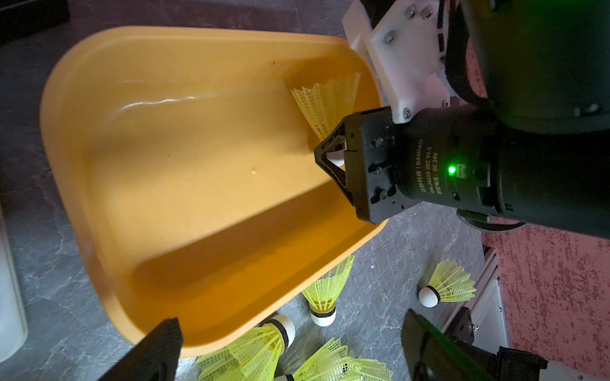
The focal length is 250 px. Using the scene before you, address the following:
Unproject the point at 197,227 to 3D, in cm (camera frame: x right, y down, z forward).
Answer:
(-8.4, 2.7, 19.0)

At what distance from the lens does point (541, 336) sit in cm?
62.7

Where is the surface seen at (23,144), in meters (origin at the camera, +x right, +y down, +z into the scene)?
(-0.162, -0.025, 0.134)

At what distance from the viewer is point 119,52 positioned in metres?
0.115

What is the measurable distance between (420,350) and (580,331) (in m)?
0.773

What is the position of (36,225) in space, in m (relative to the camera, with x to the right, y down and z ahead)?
(-0.156, 0.019, 0.136)

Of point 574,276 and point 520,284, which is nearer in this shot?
point 574,276

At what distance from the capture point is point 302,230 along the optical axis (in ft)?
0.820

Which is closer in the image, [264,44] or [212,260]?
[264,44]

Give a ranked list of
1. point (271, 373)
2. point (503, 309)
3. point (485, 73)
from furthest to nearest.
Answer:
point (503, 309)
point (271, 373)
point (485, 73)

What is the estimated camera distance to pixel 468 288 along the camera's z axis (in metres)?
0.395

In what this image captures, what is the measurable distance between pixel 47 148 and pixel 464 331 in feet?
2.035

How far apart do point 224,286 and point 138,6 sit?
0.666 feet

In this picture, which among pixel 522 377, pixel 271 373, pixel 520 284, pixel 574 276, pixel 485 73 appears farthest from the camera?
pixel 520 284

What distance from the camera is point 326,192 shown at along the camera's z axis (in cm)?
28.0

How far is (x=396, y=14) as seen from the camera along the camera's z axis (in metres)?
0.148

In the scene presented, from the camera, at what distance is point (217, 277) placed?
7.64 inches

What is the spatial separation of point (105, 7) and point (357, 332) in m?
0.375

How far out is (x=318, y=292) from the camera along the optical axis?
0.726ft

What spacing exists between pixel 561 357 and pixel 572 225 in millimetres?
783

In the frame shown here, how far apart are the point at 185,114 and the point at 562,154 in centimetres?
21.3

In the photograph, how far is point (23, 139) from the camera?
5.26 inches

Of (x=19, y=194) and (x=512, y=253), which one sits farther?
(x=512, y=253)
